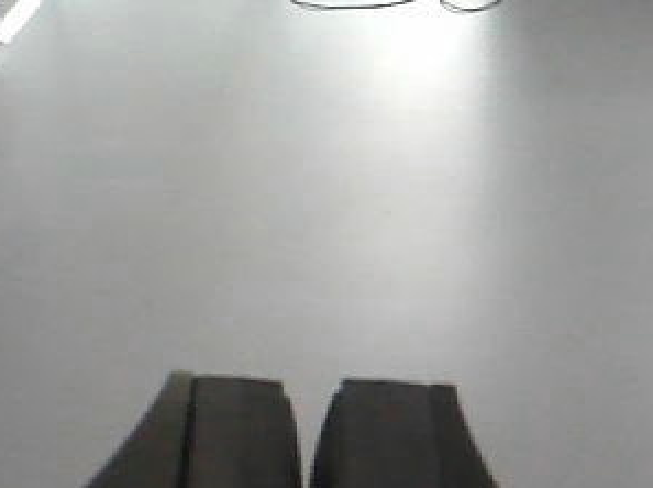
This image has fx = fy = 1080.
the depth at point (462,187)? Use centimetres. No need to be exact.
219 centimetres
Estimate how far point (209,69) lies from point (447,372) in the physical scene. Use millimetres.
1509 millimetres
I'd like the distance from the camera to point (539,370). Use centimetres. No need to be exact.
163 centimetres
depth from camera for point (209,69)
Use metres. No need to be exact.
2.90 metres
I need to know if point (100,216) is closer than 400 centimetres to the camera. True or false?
True
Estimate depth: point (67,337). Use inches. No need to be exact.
70 inches
